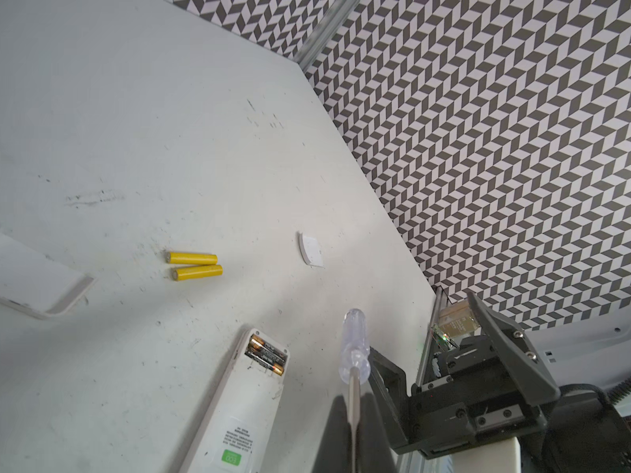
Please tell me the depth of point (x=407, y=77) as seen from the camera. [cm]
Answer: 68.7 cm
Please tell me the depth of point (x=201, y=281) as seen from the camera. [cm]
Answer: 27.2 cm
Please tell me the depth of point (x=111, y=156) as seen from the camera. [cm]
Answer: 27.7 cm
Please tell me the depth of point (x=504, y=289) as seen from the camera. [cm]
Answer: 68.1 cm
